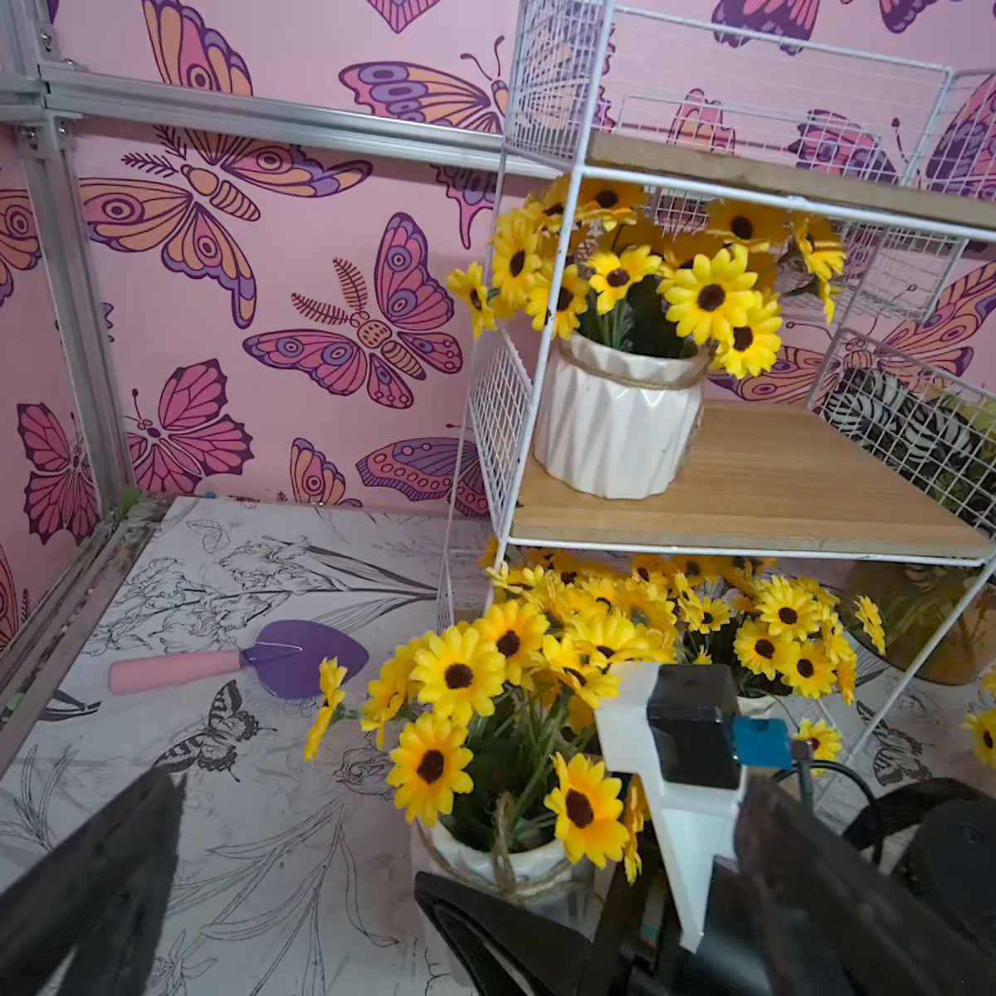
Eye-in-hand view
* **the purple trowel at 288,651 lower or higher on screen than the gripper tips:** higher
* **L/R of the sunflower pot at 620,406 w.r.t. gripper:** right
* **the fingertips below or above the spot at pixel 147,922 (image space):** above
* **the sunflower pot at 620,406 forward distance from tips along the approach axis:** 0.222m
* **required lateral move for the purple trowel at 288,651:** left
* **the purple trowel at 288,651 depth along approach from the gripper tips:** 0.315m
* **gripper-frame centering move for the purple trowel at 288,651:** 0.149m left, 0.255m down
